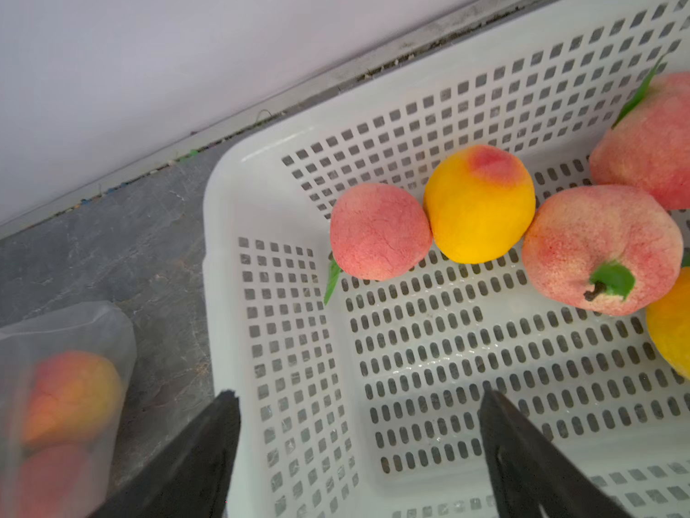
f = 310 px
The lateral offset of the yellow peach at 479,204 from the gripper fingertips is 0.07 metres to the right.
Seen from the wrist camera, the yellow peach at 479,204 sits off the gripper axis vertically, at 0.02 metres up.
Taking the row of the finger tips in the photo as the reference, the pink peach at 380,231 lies above it.
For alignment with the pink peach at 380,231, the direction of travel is right.
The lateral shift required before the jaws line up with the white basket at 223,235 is 0.08 metres to the left.
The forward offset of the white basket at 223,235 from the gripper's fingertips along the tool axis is 0.10 metres.
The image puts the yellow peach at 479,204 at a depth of 0.18 metres.
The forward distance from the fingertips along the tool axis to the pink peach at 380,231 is 0.11 metres.
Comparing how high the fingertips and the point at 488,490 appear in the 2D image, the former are higher.
